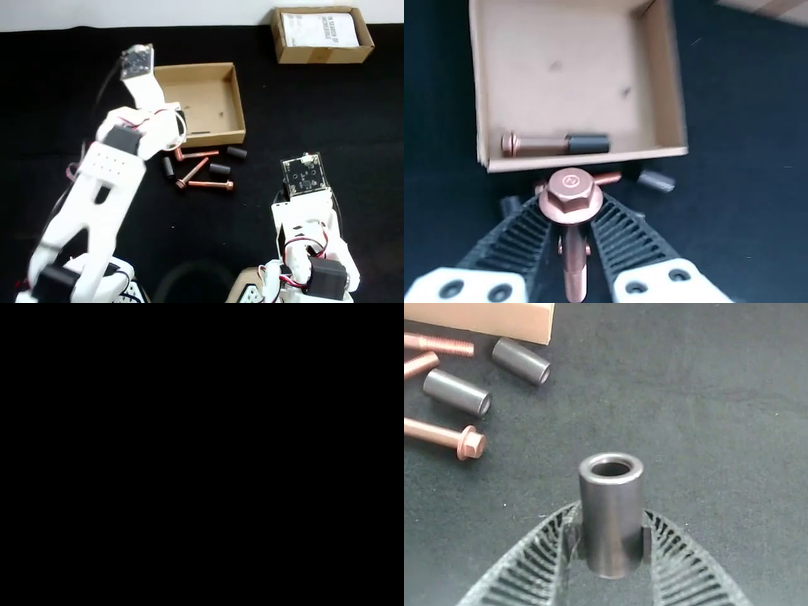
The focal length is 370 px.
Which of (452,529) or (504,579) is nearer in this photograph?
(504,579)

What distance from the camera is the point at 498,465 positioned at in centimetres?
23.2

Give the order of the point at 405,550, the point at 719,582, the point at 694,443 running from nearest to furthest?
the point at 719,582 → the point at 405,550 → the point at 694,443

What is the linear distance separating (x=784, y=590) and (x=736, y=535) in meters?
0.049

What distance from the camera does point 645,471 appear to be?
0.250 m

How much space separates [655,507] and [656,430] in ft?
0.185

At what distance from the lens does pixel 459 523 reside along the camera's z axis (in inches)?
8.54

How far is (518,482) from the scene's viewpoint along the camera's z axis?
0.230 metres

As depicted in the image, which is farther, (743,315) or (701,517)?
(743,315)

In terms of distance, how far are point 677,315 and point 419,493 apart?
229 mm

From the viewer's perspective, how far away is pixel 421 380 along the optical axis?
0.240 m

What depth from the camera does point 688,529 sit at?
242mm

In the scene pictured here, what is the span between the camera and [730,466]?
0.867 feet

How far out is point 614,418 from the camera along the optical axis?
257 mm

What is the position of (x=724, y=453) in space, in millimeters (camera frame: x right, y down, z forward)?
(88, -1, 267)

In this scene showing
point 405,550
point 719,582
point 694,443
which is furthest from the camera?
point 694,443

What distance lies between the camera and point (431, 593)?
7.99 inches

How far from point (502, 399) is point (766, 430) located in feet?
0.646

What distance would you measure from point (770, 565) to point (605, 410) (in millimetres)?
158

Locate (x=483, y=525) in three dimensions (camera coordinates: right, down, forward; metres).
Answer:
(-0.071, 0.041, 0.219)

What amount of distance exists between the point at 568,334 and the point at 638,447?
0.318 feet

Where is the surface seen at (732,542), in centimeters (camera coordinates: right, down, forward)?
(8.7, 6.0, 24.6)

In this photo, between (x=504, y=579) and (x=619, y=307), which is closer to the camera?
(x=504, y=579)
